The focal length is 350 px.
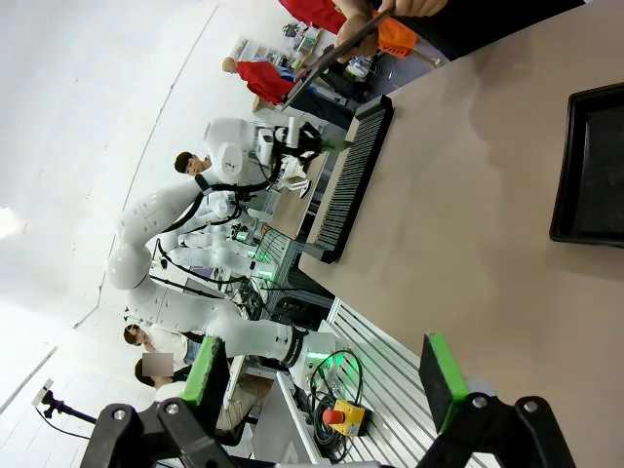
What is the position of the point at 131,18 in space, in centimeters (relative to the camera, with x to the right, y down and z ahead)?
(-269.2, -329.4, 393.8)

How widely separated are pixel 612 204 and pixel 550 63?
270mm

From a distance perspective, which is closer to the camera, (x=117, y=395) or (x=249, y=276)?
(x=249, y=276)

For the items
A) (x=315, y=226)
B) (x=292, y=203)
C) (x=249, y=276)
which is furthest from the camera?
(x=292, y=203)

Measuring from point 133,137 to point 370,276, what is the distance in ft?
15.608

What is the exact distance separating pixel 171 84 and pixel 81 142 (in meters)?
1.549

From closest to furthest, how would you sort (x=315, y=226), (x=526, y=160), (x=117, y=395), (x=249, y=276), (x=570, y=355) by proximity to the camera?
(x=570, y=355)
(x=526, y=160)
(x=315, y=226)
(x=249, y=276)
(x=117, y=395)

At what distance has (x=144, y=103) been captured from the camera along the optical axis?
4.314 m

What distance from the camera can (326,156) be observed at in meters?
2.055

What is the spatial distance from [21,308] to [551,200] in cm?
523.6

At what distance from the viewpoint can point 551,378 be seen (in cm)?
27.8

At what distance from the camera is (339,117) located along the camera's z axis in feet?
13.269

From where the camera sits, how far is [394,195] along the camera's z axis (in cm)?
74.5

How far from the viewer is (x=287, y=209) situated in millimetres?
2457

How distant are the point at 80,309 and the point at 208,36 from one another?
4.477 meters

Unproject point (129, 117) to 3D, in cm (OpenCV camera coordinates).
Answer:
(-260.3, -174.7, 427.8)

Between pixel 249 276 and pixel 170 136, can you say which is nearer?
pixel 249 276

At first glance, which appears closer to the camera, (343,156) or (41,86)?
(343,156)

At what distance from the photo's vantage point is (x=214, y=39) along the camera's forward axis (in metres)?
4.432

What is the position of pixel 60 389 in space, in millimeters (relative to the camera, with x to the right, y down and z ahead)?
(-2560, 1505, 2672)

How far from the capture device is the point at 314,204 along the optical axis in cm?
205.6

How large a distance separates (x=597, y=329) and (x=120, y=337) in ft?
16.959

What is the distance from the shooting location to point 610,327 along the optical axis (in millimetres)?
235
